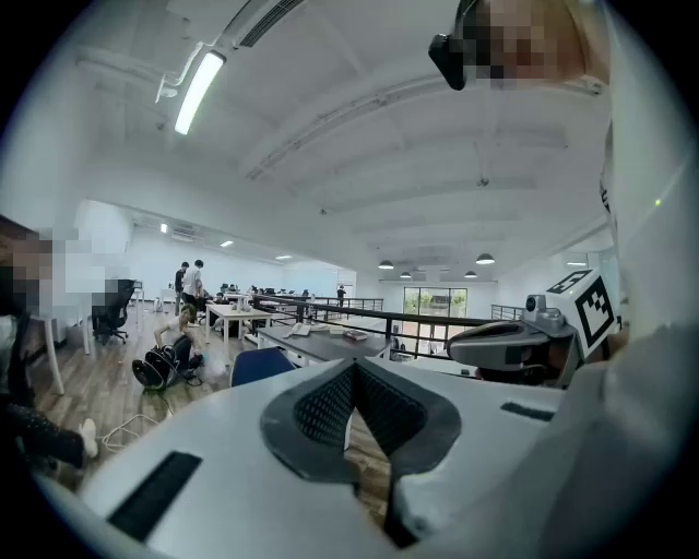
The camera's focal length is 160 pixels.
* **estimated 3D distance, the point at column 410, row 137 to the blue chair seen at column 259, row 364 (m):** 3.5
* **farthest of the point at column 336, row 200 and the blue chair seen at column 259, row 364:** point at column 336, row 200
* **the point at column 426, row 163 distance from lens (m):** 2.6
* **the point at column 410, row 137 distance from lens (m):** 2.1
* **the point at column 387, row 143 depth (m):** 2.3
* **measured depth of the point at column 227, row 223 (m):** 2.6
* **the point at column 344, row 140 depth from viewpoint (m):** 2.3
